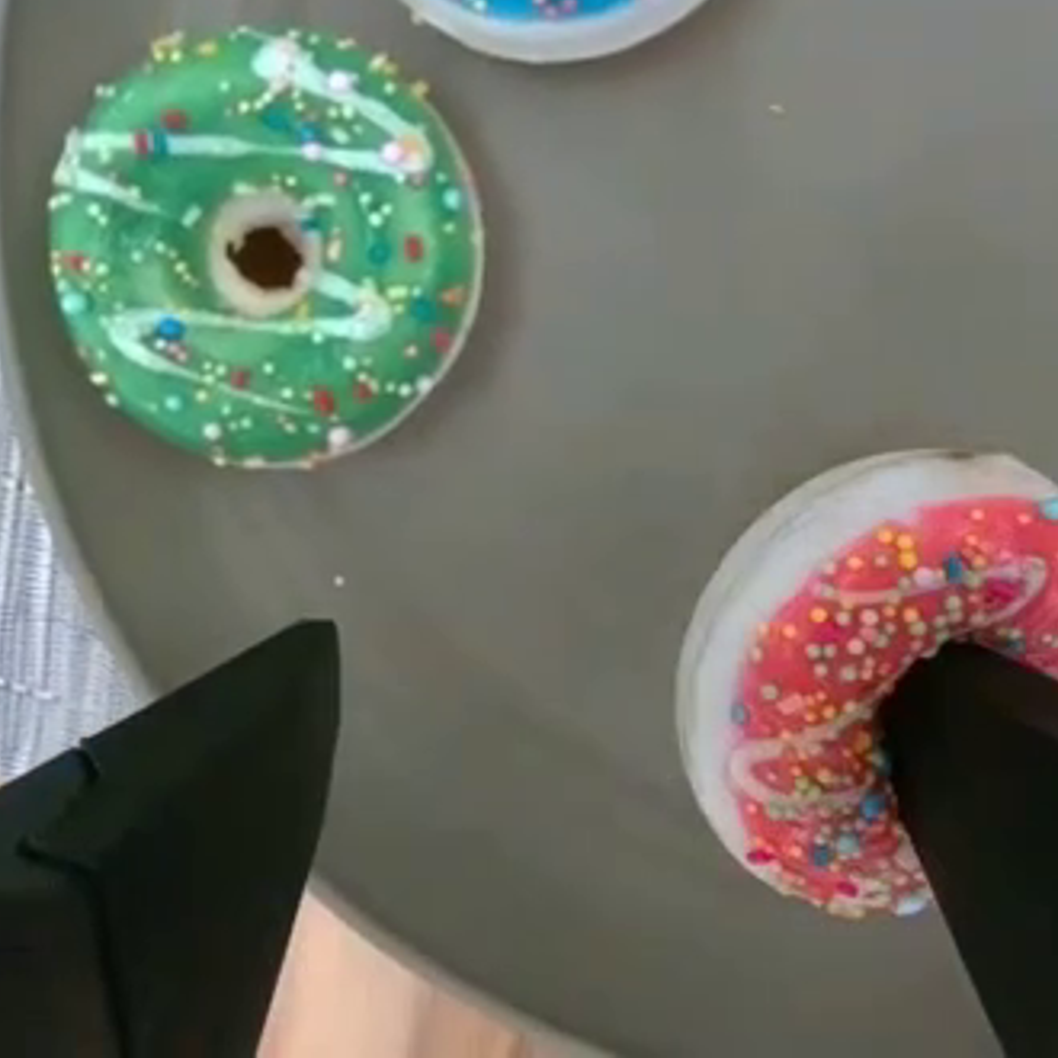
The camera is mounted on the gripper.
**Question:** 3 cm wide hole, the small green donut pass or not
Write 1 for yes and 0 for no.
**Answer:** 0

**Question:** How far from the camera would you say the small green donut is? Reply in plain English.
**Answer:** Its depth is about 11.7 cm.

